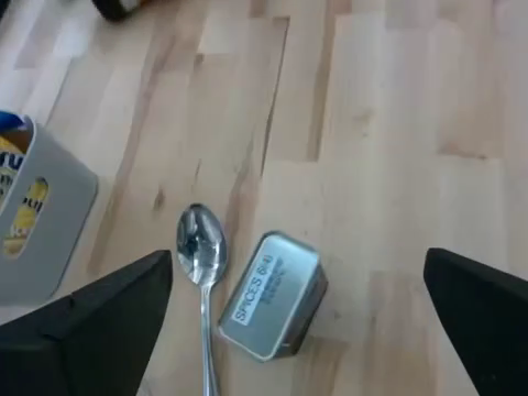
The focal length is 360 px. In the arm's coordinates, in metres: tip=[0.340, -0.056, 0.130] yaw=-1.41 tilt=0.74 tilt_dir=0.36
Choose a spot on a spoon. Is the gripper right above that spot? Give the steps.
Spoon: pixel (204, 276)
Going straight down, the gripper lands at: (314, 293)
Gap right in the picture ≈ -0.082 m
Gap up in the picture ≈ 0.021 m
Picture right, in the arm's axes = (cos(yaw), sin(yaw)) = (cos(-1.41), sin(-1.41)) = (0.160, -0.987)
Picture up, in the arm's axes = (-sin(yaw), cos(yaw)) = (0.987, 0.160)
Move = gap right × picture right + gap up × picture up = -0.082 × (0.160, -0.987) + 0.021 × (0.987, 0.160) = (0.008, 0.084) m
Target = tip + move = (0.340, -0.056) + (0.008, 0.084) = (0.348, 0.028) m
Distance to move = √(0.008² + 0.084²) = 0.084 m
Lined up (within 0.02 m)? 0.084 ≥ 0.02, so no
